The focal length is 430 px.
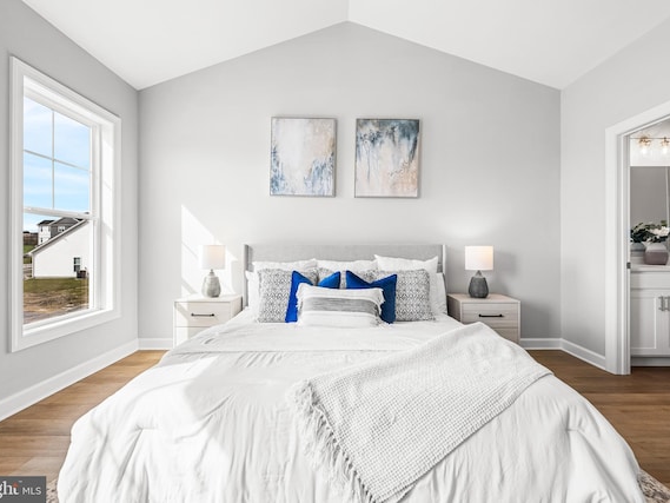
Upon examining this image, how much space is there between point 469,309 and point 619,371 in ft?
4.40

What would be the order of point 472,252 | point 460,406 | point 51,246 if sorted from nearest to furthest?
point 460,406 → point 51,246 → point 472,252

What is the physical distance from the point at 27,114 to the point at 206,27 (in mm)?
1581

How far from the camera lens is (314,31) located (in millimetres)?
4356

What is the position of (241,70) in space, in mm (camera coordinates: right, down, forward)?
(-944, -1841, 4359)

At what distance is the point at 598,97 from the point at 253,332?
362cm

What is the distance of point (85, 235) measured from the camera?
152 inches

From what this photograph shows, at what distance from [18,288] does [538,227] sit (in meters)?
4.50

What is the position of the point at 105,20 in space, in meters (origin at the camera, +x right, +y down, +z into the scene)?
(-1.74, -1.75, 3.28)

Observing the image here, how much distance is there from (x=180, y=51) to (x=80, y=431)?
11.2ft

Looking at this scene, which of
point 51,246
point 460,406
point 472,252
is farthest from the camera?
point 472,252

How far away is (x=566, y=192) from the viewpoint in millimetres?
4308

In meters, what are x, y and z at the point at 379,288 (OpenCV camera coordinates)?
(0.34, 0.28, 3.23)

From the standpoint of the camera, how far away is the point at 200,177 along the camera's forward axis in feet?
14.4

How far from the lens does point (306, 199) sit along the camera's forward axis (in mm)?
4360

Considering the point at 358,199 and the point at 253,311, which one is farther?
the point at 358,199

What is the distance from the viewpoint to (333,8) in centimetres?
406

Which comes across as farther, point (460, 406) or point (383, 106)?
point (383, 106)

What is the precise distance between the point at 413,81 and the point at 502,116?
3.20 feet

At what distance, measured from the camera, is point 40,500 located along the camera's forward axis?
188 cm

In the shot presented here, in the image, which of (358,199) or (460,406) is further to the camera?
(358,199)

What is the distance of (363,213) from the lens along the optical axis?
14.3 feet

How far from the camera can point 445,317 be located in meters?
3.39
